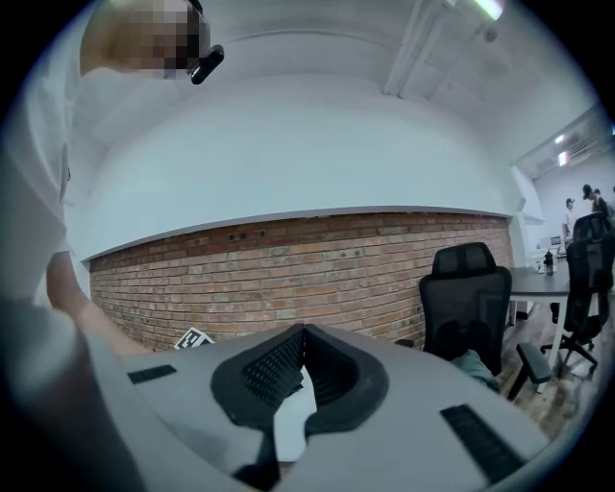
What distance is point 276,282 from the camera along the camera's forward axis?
0.760 meters

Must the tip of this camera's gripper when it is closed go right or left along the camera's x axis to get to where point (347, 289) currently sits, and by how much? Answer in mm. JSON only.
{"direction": "right", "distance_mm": 221}

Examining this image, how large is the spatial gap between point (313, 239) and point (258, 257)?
31.9 cm

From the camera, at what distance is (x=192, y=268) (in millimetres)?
748

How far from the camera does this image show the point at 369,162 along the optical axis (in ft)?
2.482

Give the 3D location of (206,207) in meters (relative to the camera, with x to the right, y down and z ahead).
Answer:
(-0.551, -0.221, 0.674)

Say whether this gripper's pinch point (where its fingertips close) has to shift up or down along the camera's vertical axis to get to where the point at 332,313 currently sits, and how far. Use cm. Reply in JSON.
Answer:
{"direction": "down", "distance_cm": 30.4}

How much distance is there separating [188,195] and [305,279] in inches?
32.75

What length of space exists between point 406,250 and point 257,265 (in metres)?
0.909

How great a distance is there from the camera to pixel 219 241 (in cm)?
78.2

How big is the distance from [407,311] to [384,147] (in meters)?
1.067

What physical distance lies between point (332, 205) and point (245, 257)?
21.41 inches

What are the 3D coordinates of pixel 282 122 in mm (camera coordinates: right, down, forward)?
(-168, -832, 780)

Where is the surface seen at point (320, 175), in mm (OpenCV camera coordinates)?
(64, -388, 726)

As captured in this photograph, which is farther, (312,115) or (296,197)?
(312,115)

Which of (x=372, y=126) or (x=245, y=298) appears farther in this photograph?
(x=372, y=126)

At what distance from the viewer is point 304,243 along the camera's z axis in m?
0.800

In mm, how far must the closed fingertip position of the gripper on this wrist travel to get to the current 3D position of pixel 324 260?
689

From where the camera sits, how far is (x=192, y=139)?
2.417 feet

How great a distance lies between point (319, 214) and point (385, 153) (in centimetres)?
62.5

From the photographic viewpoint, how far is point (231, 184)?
2.291ft

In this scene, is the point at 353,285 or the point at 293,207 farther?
the point at 353,285

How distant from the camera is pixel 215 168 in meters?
0.710

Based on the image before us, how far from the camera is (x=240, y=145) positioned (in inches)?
29.11

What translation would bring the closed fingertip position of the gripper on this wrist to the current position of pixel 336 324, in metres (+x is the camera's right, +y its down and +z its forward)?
(0.162, 0.364, 0.627)
